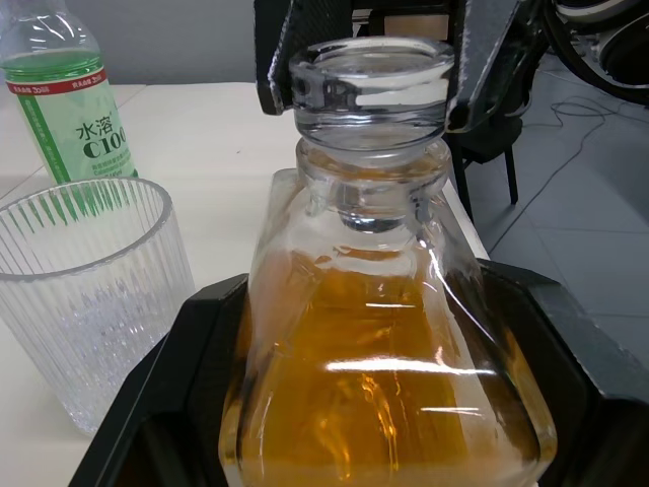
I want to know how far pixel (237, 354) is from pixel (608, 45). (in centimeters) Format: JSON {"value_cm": 27.8}
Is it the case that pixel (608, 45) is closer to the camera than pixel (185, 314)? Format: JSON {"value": false}
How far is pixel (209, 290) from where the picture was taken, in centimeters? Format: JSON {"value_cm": 7.9}
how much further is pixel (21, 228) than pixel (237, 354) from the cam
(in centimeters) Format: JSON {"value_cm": 8.5}
